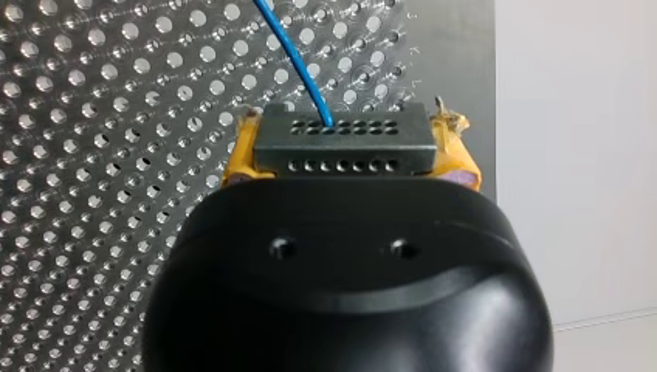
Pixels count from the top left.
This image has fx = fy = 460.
**Question:** The perforated table located at [95, 117] is how far from the camera?
A) 29.1 cm B) 13.3 cm
**Answer:** A

**Question:** The perforated table located at [95, 117] and pixel [567, 241]: distance?
A) 175.1 cm B) 54.4 cm C) 118.6 cm D) 80.3 cm
**Answer:** B

**Question:** Say the depth of the grey connector block located at [341, 148].
A) 12.1 cm B) 24.2 cm
**Answer:** A

